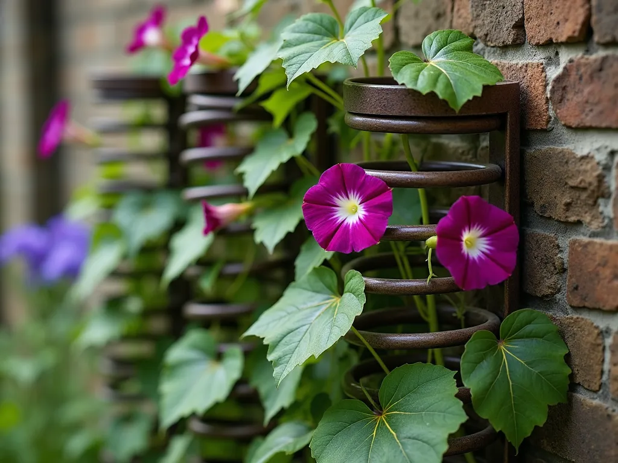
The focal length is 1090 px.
### What's the depth to the green foliage at pixel (516, 373), in m?
0.770

### closer to camera: the weathered brick at pixel (565, 185) or the surface at (221, 76)?
weathered brick at pixel (565, 185)

### Tell me if the magenta morning glory flower at pixel (477, 243) is beyond 0.42 m from the camera.
yes

### Depth to the vine stem at pixel (425, 222), please. Use m.
0.817

